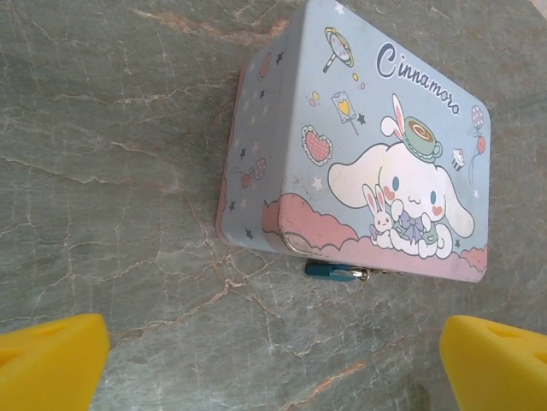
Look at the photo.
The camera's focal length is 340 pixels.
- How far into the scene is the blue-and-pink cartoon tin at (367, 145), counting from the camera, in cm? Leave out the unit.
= 17.3
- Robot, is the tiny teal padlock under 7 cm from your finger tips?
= no
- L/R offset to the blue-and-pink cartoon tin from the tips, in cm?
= right by 4.8
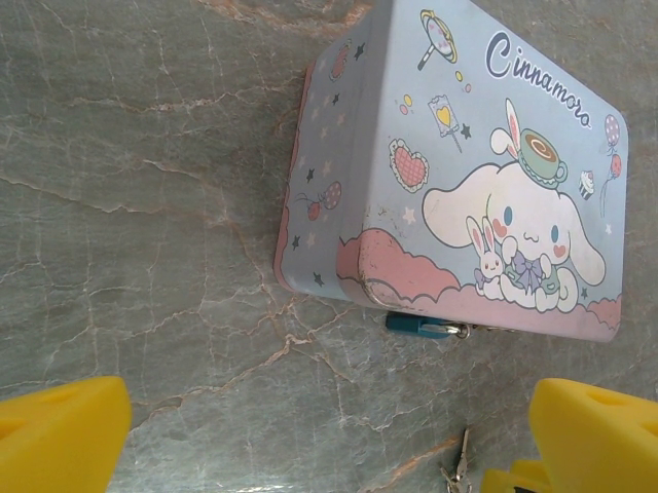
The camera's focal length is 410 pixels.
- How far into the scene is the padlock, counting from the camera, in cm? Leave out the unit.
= 20.9
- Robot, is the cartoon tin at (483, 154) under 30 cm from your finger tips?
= yes
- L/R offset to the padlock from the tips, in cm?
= right by 4.5
